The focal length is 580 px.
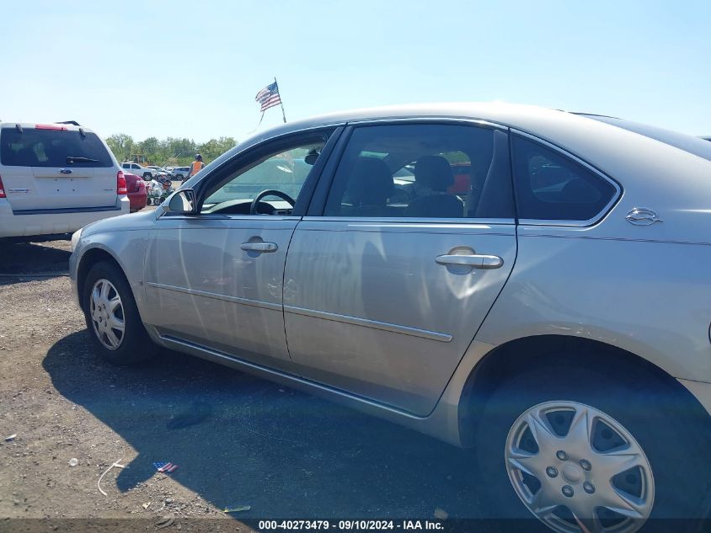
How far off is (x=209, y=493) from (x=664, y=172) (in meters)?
2.30

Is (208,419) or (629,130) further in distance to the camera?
(208,419)

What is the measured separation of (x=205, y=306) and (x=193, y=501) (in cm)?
107

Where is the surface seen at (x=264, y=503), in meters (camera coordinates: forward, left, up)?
(2.60, 0.40, -1.05)

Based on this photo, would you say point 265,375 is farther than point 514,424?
Yes

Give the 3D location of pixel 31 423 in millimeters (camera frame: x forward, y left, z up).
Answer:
(3294, 1829, -889)

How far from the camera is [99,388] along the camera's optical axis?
377 centimetres

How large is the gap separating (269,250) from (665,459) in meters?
1.90

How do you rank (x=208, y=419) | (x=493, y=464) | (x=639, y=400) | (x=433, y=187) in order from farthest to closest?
(x=208, y=419)
(x=433, y=187)
(x=493, y=464)
(x=639, y=400)

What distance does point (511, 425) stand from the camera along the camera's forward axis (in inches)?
86.8

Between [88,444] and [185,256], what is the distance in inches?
44.4

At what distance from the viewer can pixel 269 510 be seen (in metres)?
2.55

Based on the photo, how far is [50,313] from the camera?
544 centimetres

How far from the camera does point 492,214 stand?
7.52ft

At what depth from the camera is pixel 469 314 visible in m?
2.21

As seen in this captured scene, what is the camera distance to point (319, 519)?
248cm

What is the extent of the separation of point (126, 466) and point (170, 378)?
43.1 inches

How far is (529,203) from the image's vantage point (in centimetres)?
222

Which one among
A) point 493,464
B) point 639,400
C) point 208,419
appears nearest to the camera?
point 639,400

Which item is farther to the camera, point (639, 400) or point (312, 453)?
point (312, 453)

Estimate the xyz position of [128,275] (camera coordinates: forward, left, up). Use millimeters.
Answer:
(3786, 1474, -60)

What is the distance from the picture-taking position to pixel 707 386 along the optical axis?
1750 millimetres

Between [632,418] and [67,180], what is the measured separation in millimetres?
7245
